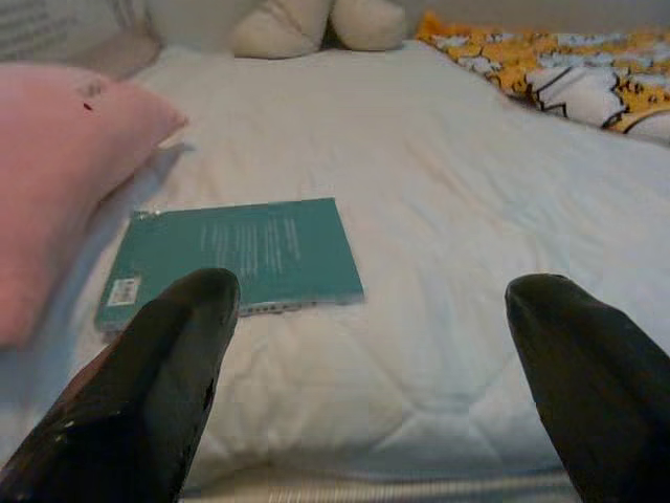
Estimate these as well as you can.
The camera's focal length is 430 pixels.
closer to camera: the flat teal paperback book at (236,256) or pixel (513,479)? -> Pixel (513,479)
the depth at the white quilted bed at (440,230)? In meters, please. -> Approximately 0.458 meters
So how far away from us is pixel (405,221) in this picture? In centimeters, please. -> Approximately 47.3 centimeters
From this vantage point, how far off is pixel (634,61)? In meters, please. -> Approximately 0.990 meters
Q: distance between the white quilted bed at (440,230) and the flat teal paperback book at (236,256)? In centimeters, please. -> Approximately 21.5 centimeters
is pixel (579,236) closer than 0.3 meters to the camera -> No
